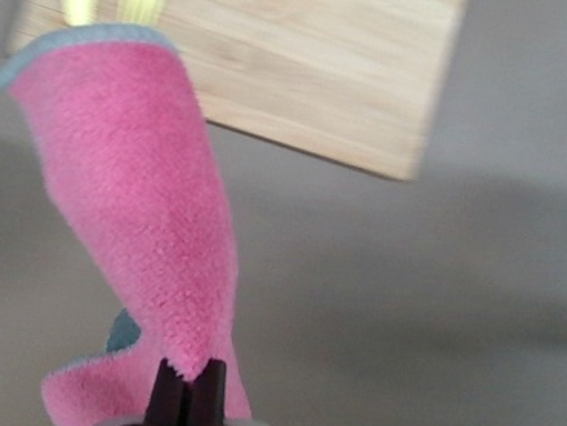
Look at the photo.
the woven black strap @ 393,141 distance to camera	can't see any woven black strap
